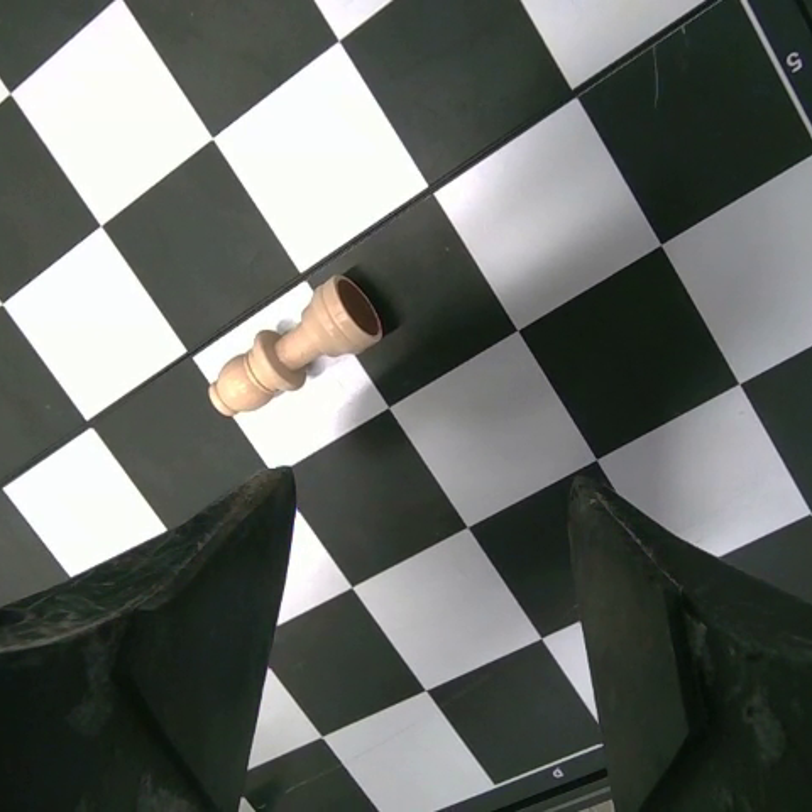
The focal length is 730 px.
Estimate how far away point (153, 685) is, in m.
0.079
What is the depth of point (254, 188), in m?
0.165
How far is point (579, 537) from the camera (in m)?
0.135
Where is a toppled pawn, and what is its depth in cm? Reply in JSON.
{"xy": [291, 347], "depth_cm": 16.3}
